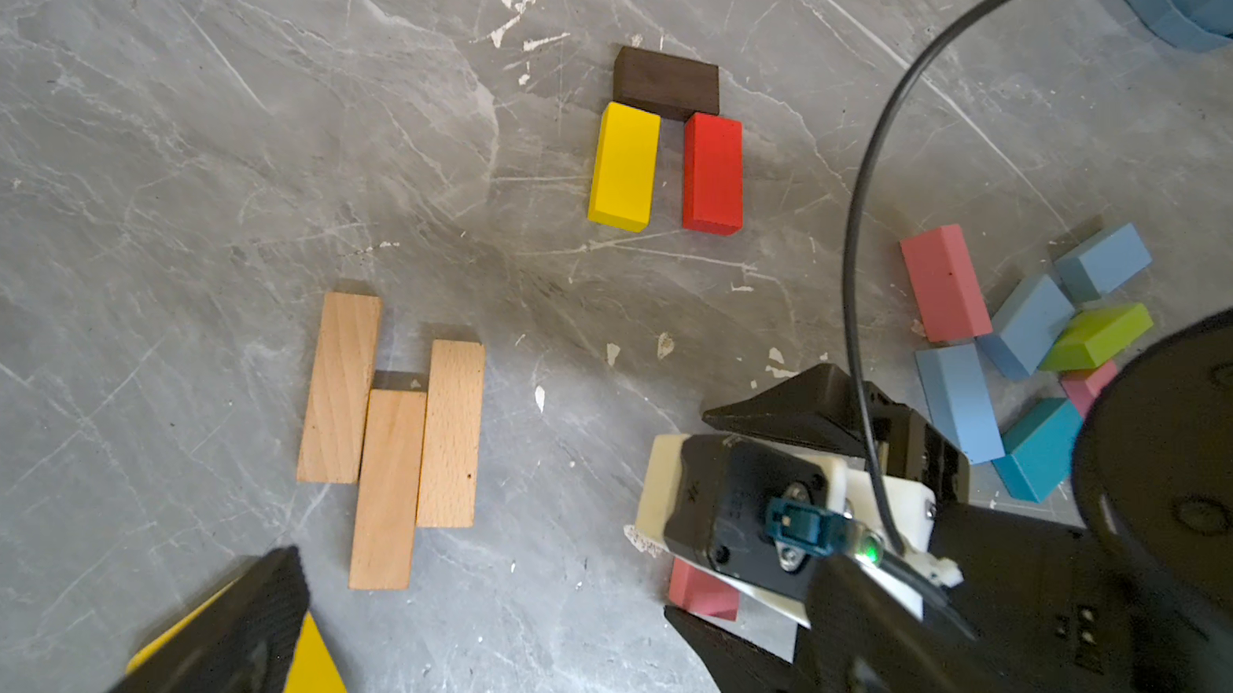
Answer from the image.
* **straight-line distance the light blue block near x=949, y=367 to the red block near x=713, y=134:** 7.2 in
* **physical length of the yellow block near x=630, y=128:** 2.5 in
* **the yellow block near x=630, y=128 est. width:** 1.3 in
* **camera-to-pink block near x=1080, y=383 distance:** 12.4 in
